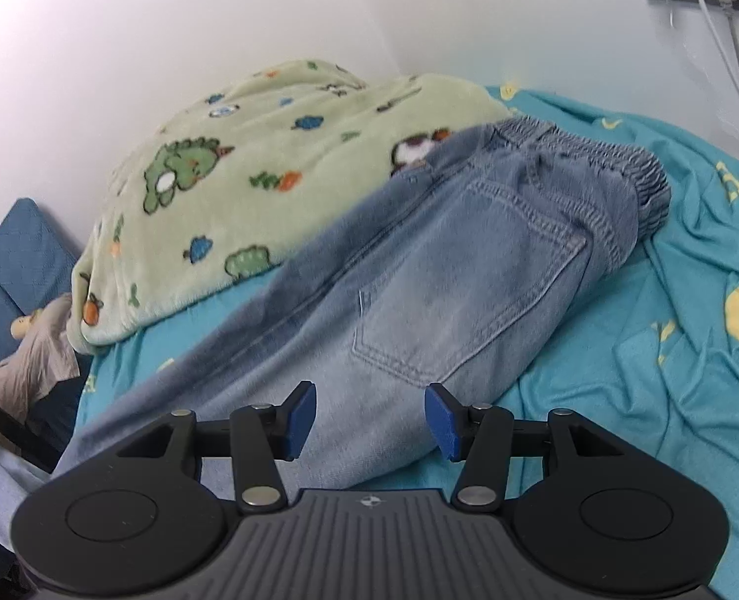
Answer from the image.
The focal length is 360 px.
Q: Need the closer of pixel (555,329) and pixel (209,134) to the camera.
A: pixel (555,329)
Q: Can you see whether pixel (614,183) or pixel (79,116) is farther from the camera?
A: pixel (79,116)
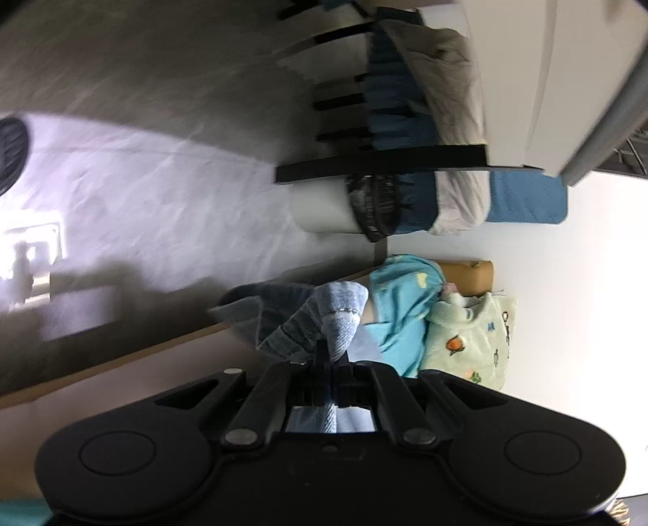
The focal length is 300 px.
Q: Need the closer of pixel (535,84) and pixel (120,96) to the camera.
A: pixel (535,84)
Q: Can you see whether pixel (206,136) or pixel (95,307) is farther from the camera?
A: pixel (206,136)
